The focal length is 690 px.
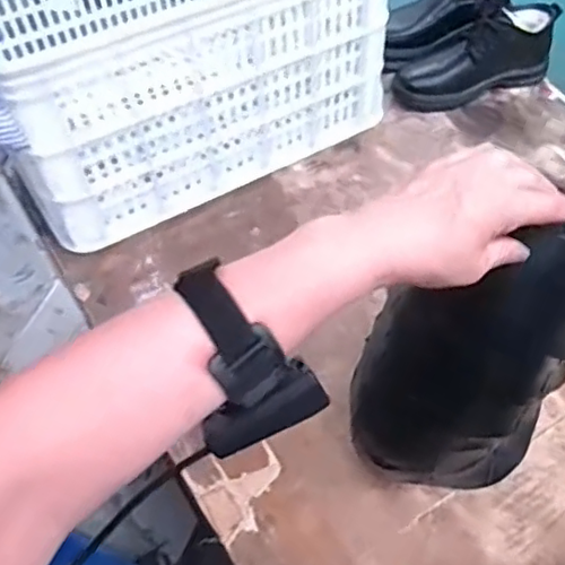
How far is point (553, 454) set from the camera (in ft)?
2.496

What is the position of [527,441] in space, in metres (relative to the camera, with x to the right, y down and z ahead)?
(0.279, 0.180, 0.748)

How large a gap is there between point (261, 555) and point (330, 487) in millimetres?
99

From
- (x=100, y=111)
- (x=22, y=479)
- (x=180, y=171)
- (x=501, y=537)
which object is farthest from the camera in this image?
(x=180, y=171)

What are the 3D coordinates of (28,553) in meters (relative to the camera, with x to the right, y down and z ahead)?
(-0.105, 0.115, 0.307)

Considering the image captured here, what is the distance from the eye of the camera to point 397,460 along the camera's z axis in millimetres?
621

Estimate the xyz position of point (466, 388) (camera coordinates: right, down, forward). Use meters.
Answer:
(0.149, 0.085, 0.536)

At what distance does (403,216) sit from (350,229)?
32mm

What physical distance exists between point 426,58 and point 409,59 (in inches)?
1.09

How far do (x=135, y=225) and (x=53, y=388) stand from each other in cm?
66.4

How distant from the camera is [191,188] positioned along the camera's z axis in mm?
972

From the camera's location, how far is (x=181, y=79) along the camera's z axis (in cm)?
83.6

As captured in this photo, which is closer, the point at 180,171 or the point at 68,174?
the point at 68,174

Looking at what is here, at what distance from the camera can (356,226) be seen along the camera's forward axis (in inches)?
14.99

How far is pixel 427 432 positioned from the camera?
23.26 inches

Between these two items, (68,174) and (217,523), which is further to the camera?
(68,174)

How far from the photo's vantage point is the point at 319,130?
1.016m

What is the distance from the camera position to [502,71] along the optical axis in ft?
3.424

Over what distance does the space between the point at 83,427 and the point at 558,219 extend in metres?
0.291

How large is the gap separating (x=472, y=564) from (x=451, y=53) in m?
0.755

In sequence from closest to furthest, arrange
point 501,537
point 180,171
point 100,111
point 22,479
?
point 22,479, point 501,537, point 100,111, point 180,171

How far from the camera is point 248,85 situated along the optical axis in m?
0.894

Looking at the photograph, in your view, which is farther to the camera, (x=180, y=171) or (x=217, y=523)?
(x=180, y=171)
